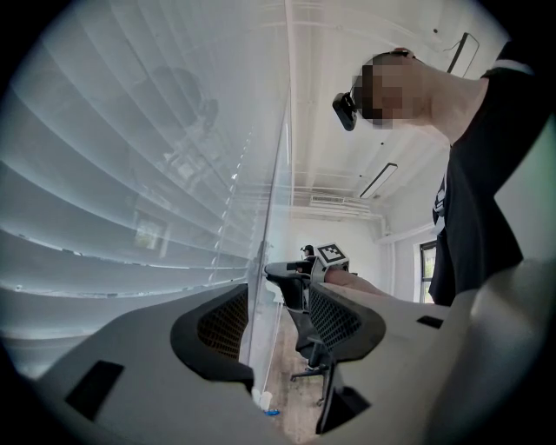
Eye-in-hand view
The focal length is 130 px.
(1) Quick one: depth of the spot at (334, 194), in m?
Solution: ~3.478 meters
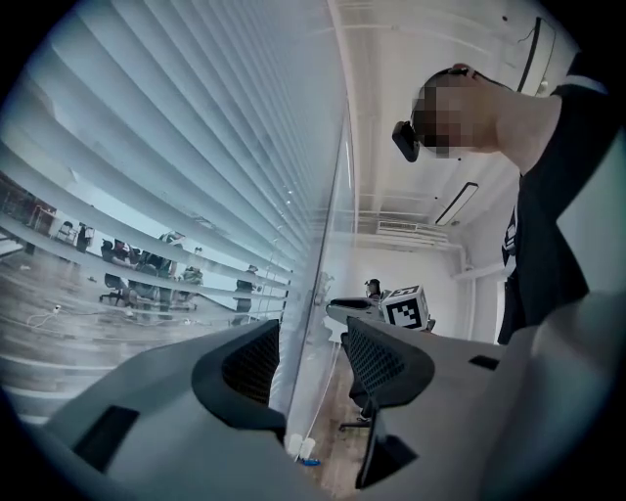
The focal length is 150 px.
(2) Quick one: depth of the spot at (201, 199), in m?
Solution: ~0.098 meters
